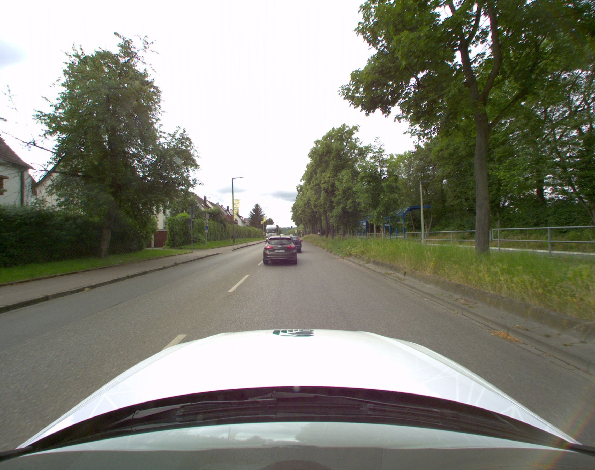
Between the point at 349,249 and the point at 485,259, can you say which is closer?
the point at 485,259

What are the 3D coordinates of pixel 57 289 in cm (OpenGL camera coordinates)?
(-728, -163, -738)

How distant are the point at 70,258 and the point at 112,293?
33.9 feet

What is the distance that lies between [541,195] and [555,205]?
197 cm

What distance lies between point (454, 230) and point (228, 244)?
30148mm

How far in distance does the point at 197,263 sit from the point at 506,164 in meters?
26.2

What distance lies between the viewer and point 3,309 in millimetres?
5550

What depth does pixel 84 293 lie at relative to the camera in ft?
24.3

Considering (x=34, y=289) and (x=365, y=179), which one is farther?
(x=365, y=179)

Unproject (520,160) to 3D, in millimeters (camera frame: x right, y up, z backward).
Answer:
(17933, 5913, -20742)

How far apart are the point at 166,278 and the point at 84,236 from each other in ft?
31.3

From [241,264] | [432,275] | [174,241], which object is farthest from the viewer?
[174,241]

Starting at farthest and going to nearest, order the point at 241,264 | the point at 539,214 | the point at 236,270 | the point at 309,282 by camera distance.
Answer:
the point at 539,214, the point at 241,264, the point at 236,270, the point at 309,282

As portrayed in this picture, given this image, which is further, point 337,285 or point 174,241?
point 174,241

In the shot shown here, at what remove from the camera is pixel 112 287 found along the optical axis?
26.3ft

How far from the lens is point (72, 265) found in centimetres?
1106

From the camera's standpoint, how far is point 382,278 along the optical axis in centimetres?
875

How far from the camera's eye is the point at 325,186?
1156 inches

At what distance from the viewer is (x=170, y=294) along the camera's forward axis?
680cm

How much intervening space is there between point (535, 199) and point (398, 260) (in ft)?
70.8

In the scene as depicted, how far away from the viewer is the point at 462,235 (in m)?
28.6

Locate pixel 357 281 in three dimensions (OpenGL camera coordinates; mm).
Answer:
(1981, -1509, -8388)

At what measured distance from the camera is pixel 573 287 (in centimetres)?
383
